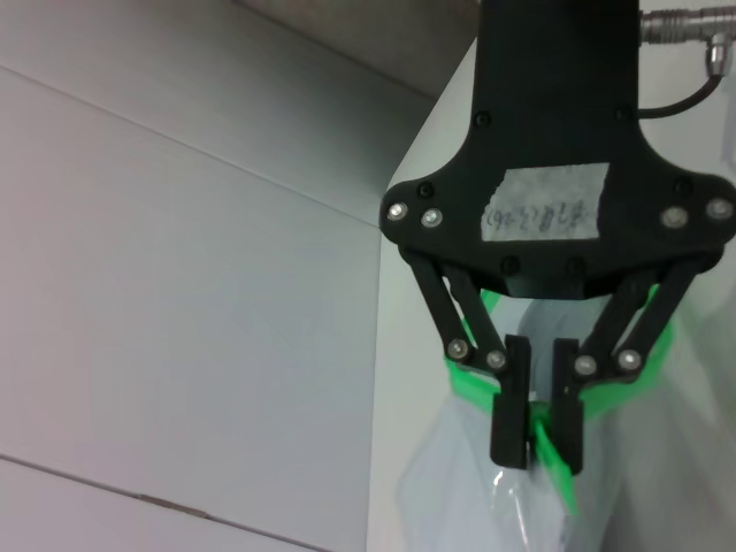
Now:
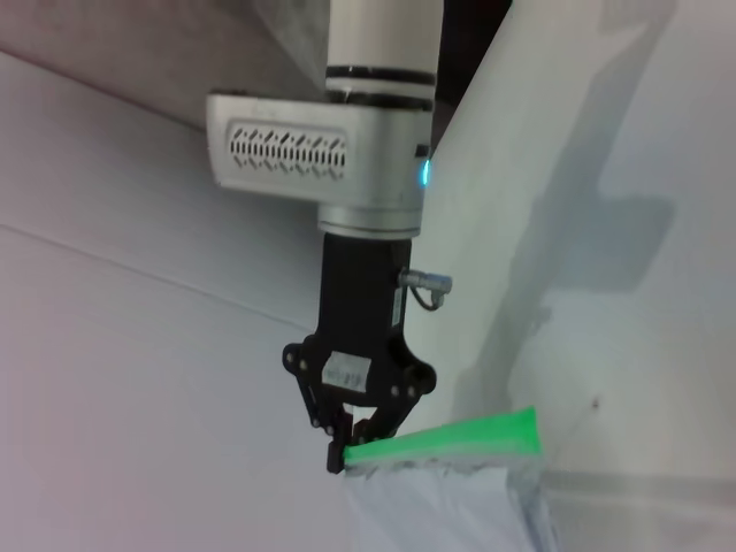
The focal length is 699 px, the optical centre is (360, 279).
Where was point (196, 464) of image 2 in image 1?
[226, 328]
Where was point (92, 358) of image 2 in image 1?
[124, 218]
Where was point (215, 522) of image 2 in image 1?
[244, 384]
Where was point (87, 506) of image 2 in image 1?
[121, 358]
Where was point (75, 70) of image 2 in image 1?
out of view
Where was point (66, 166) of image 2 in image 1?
[95, 22]
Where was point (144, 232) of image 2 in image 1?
[174, 99]
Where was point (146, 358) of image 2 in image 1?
[177, 223]
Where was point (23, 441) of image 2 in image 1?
[57, 291]
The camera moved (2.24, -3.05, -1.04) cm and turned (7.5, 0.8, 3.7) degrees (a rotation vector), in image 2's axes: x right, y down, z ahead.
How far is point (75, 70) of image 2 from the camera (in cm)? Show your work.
Match in image 1: out of view, so can't triangulate
Estimated depth: about 89.3 cm
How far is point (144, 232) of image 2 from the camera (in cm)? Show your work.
Match in image 1: (174, 99)
Lens distortion: small
With the camera's turn undone = (174, 99) rotated by (-7.5, -0.8, -3.7) degrees = (160, 206)
Shift in y = 206 - 232 = -26 px
Pixels from centre = 206 - 279 = -73 px
Depth = (focal length * move down - pixels from centre * move ahead) / shift = (699 * (-3.05) - (-73) * (-1.04)) / (-26) = (-2131.95 - 75.92) / (-26) = -2207.87 / (-26) = 84.9 cm
